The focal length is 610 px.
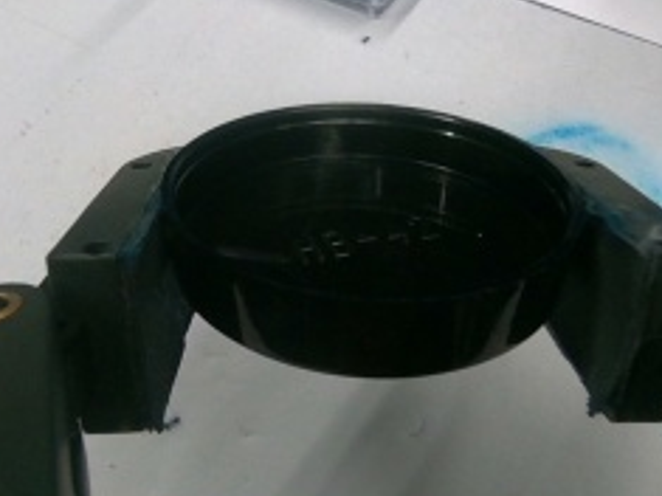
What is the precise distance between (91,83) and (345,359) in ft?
0.527

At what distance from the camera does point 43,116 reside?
7.65 inches

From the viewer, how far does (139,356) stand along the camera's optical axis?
0.079 m

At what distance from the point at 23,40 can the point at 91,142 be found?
61 millimetres

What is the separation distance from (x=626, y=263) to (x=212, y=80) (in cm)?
14.4

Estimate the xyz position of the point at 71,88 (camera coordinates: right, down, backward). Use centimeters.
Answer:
(-8.5, -5.2, -19.8)

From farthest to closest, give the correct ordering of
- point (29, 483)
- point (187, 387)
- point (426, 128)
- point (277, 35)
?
point (277, 35) → point (187, 387) → point (426, 128) → point (29, 483)

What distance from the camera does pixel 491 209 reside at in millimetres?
101

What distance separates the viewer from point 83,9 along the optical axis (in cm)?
21.6

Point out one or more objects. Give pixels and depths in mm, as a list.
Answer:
- round black lid [370,235]: 101 mm

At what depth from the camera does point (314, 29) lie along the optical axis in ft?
0.631

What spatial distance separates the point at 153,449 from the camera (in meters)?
0.140

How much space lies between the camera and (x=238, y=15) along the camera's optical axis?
0.201m

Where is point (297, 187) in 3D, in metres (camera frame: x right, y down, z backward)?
(-0.006, -0.011, -0.107)

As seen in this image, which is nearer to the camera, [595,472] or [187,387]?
[595,472]

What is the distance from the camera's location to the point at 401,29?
0.610 ft

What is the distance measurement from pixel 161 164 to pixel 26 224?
0.313ft

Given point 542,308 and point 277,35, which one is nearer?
point 542,308
